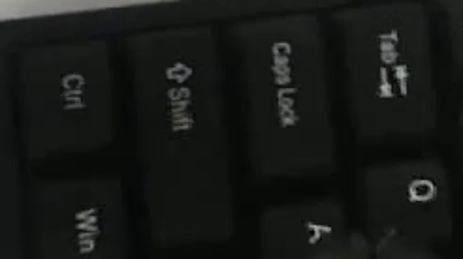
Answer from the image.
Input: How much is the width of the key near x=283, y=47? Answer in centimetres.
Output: 1.4 centimeters
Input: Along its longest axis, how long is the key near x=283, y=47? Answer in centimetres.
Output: 2.9 centimeters
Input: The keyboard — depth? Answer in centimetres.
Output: 16.6 centimeters
